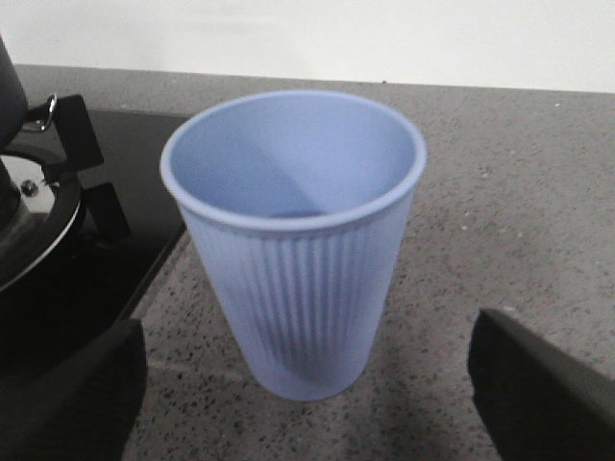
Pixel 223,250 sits 14.0 cm from the camera.
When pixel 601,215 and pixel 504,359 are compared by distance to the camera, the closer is pixel 504,359.
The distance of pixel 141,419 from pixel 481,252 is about 21.3 cm.
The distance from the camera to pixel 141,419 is 10.5 cm.
